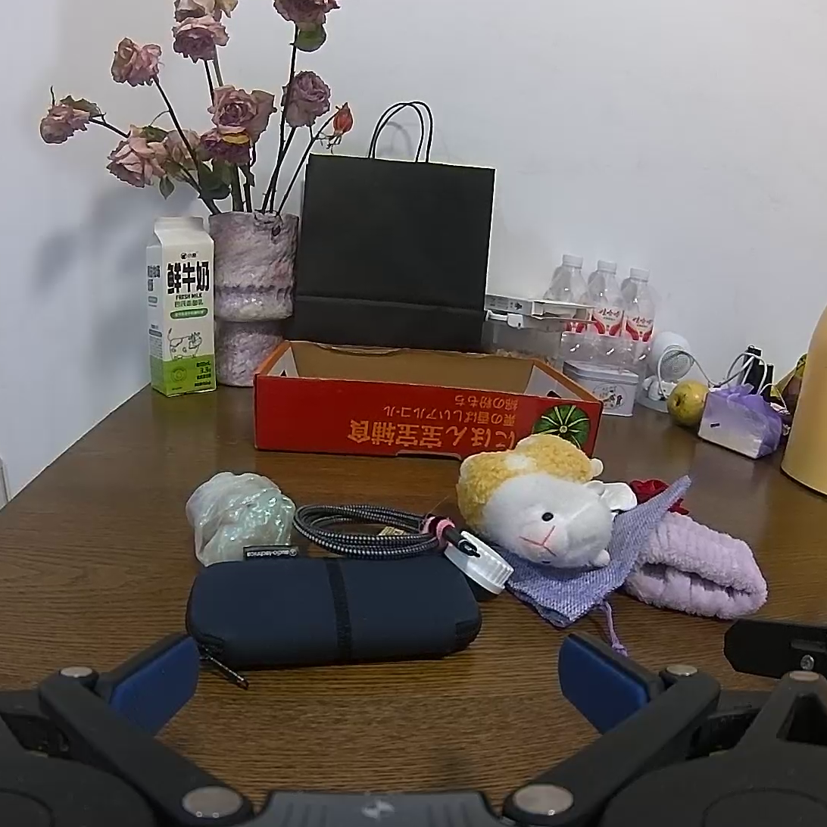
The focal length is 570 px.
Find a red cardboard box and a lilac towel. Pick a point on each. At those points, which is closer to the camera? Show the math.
Red cardboard box: at (321, 397), depth ~ 49.4 cm
Lilac towel: at (695, 569), depth ~ 30.0 cm
Comparison: 30.0 < 49.4
Closer: lilac towel
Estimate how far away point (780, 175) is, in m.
0.74
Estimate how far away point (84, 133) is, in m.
0.67
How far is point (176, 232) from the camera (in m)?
0.63
